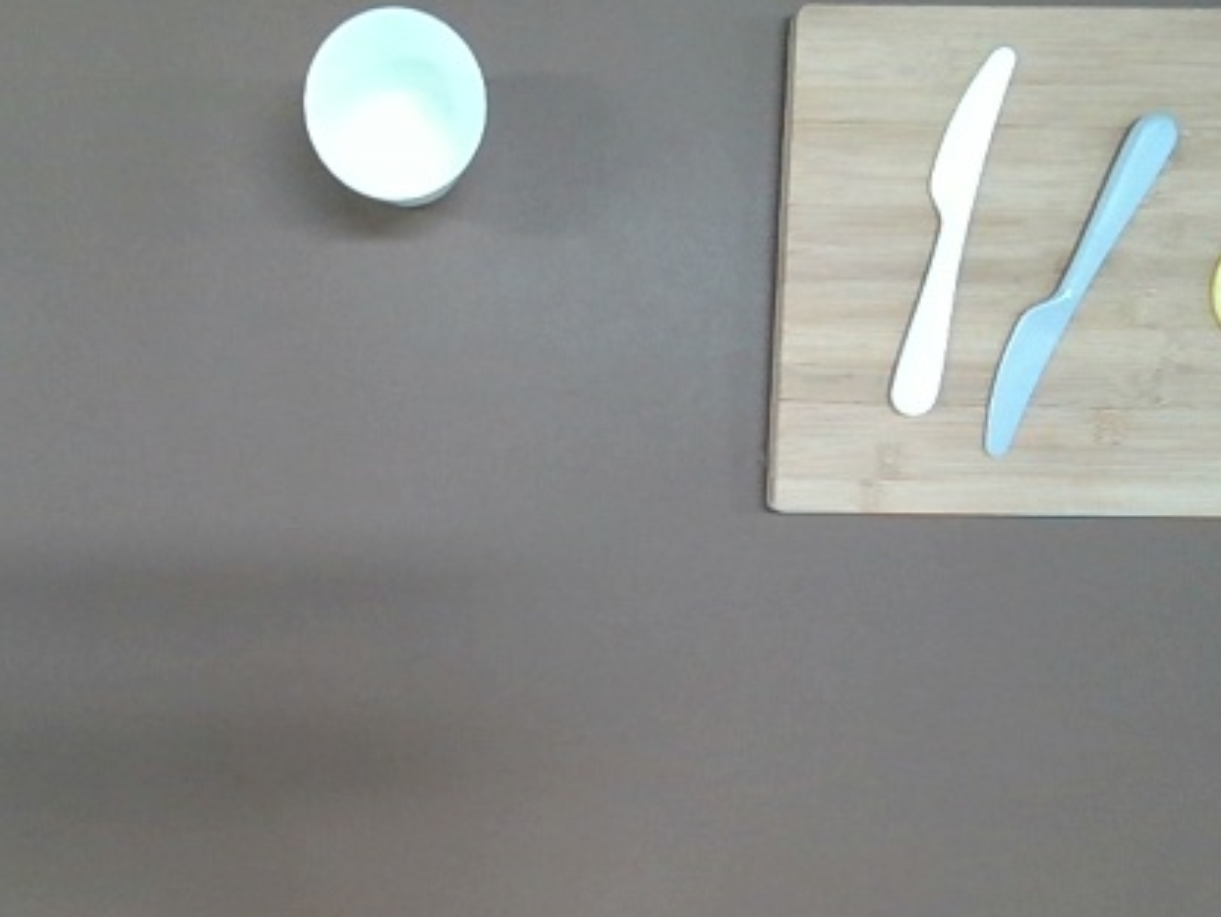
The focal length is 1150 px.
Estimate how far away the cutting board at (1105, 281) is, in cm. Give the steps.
Physical size: about 23.8 cm
Opposite edges: (1103, 515), (1108, 11)
Size in the image = sqrt((1108 - 1103)^2 + (515 - 11)^2) = 504 px
Depth = focal length * physical size / size in the image = 1150 * 23.8 / 504 = 54.3 cm
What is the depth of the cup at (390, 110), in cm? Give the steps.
Physical size: about 7.5 cm
Opposite edges: (353, 186), (436, 19)
Size in the image = sqrt((436 - 353)^2 + (186 - 19)^2) = 186 px
Depth = focal length * physical size / size in the image = 1150 * 7.5 / 186 = 46.4 cm
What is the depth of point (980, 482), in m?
0.572
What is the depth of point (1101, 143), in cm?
54.0
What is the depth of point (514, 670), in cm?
60.1
